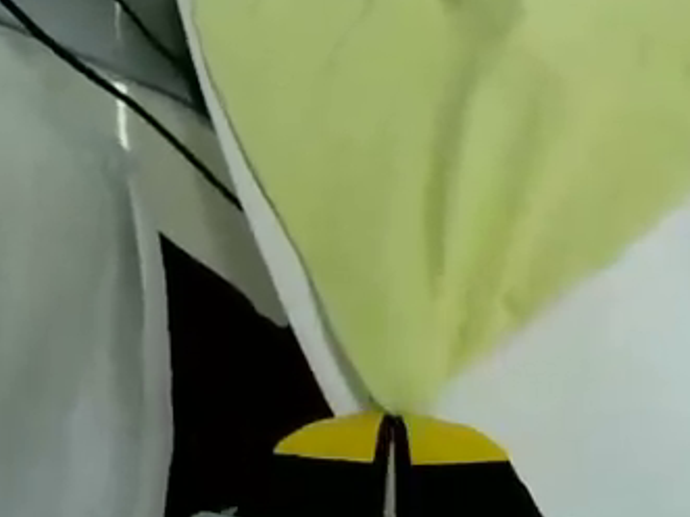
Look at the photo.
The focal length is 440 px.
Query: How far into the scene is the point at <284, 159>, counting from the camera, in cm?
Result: Its depth is about 17 cm.
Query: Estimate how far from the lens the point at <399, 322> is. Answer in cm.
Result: Roughly 14 cm from the viewpoint.
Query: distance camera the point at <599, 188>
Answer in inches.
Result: Depth: 5 in.
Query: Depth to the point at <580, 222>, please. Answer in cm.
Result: 13 cm or so.
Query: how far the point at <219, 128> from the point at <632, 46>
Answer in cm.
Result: Estimated: 19 cm.
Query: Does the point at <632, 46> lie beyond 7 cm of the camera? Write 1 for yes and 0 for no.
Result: 1
